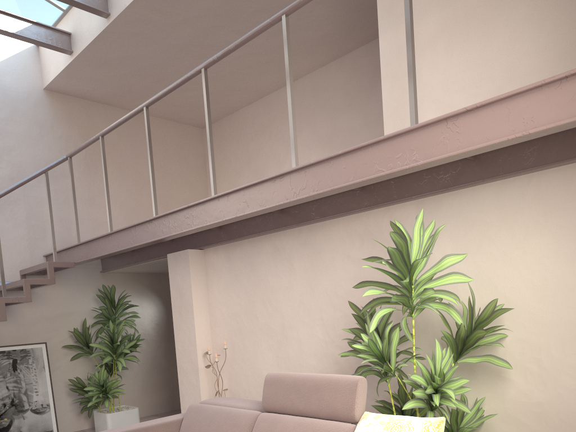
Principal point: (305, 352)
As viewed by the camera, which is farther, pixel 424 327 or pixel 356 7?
pixel 356 7

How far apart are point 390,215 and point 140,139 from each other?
5.03m

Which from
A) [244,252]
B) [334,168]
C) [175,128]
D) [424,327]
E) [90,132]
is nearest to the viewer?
[334,168]

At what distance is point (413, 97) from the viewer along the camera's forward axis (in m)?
2.61

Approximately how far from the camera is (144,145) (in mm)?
7214

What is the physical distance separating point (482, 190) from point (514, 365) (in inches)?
42.8

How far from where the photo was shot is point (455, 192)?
3.26 metres

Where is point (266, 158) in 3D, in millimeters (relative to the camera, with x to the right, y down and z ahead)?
(-536, -2667, 7014)

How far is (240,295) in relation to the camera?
4.86 m

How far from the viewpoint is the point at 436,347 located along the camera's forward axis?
9.34 feet

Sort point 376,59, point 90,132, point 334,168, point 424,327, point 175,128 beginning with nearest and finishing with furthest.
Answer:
point 334,168
point 424,327
point 376,59
point 90,132
point 175,128

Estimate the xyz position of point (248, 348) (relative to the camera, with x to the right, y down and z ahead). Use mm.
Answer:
(-543, -36, 4861)

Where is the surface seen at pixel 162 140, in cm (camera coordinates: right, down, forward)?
(-208, -307, 741)

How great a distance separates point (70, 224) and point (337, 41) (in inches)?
153

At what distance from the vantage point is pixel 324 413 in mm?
2952

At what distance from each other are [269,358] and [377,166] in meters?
2.27

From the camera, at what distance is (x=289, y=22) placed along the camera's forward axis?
5173 millimetres

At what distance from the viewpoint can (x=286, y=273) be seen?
4397 mm

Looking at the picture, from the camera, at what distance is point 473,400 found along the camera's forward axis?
131 inches

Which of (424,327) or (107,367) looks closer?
(424,327)

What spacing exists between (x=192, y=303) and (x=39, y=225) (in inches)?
103

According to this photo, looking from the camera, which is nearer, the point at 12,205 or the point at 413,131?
the point at 413,131

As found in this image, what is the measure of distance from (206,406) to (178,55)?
423 centimetres
